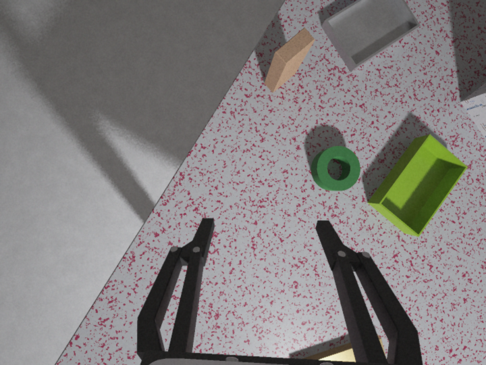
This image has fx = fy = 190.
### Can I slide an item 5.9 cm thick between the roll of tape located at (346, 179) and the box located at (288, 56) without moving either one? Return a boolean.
true

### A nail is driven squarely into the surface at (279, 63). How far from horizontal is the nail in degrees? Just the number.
0

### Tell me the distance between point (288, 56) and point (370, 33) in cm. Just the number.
17.6

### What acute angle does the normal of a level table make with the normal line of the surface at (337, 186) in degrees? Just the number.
0

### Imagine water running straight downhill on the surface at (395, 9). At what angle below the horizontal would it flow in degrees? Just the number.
1

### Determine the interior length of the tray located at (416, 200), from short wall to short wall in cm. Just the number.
11.7

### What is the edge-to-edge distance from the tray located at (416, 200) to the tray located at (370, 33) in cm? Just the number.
13.3

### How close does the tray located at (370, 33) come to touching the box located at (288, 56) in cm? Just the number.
7.2

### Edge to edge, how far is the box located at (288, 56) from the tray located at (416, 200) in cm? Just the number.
19.6

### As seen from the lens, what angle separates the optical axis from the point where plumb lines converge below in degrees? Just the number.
5

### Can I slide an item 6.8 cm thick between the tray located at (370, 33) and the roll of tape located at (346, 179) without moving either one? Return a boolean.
true

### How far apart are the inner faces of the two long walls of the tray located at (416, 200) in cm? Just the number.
6.7

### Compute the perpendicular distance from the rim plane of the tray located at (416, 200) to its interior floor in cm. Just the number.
1.9

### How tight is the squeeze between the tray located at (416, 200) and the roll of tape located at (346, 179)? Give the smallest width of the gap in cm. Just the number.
4.1

